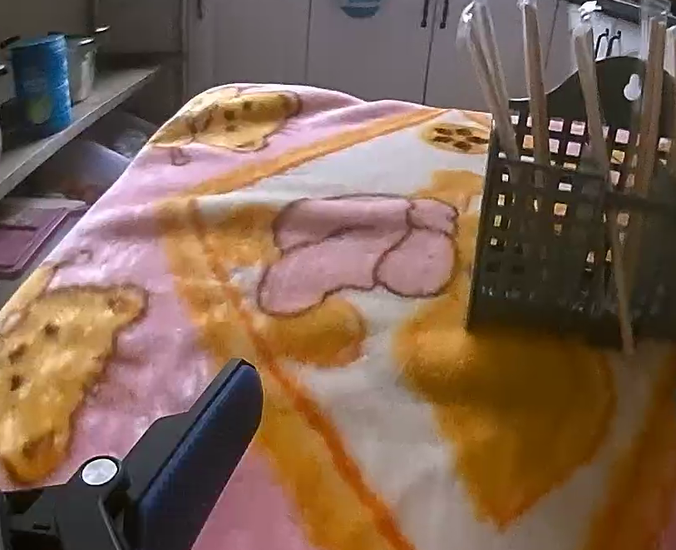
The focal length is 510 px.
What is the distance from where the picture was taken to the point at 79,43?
41.16 inches

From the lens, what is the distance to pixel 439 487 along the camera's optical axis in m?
0.214

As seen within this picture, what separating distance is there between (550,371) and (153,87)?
1.681 meters

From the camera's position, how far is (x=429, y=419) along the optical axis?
0.246 metres

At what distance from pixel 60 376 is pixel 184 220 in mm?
171

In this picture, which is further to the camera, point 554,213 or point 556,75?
point 556,75

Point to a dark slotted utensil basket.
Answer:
(614, 238)

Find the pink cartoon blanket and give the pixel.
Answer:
(344, 446)

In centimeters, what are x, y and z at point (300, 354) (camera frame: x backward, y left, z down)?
(-28.4, 2.2, 4.4)

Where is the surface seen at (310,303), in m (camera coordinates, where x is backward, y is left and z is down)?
(-0.318, 0.017, 0.017)

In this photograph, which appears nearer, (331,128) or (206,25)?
(331,128)

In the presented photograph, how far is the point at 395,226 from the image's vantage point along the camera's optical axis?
0.394 metres

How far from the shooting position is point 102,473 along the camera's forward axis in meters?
0.076

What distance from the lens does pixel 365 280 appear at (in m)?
0.340

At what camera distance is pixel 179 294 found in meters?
0.323

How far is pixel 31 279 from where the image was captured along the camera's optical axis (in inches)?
12.95

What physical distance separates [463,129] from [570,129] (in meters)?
0.305

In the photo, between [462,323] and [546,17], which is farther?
[546,17]

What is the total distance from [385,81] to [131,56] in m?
0.895
